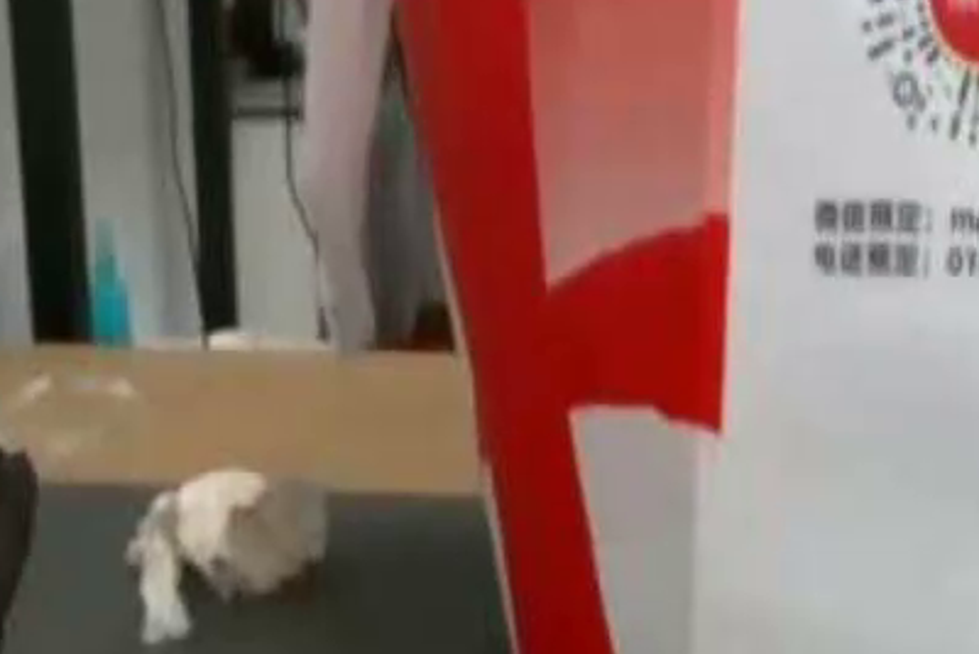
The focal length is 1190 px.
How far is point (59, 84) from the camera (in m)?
0.989
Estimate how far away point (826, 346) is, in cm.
22.1
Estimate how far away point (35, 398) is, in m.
0.765
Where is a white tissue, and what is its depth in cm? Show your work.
Pixel: (250, 532)
Edge pixels: (140, 581), (319, 489)
Size in the image = sqrt((319 - 140)**2 + (581 - 489)**2) = 201 px
Actual size ~ 8.0 cm
Distance from the camera = focal length * actual size / size in the image = 1190 * 8.0 / 201 = 47.4 cm
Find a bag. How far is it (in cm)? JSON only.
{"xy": [975, 42], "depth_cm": 21.1}
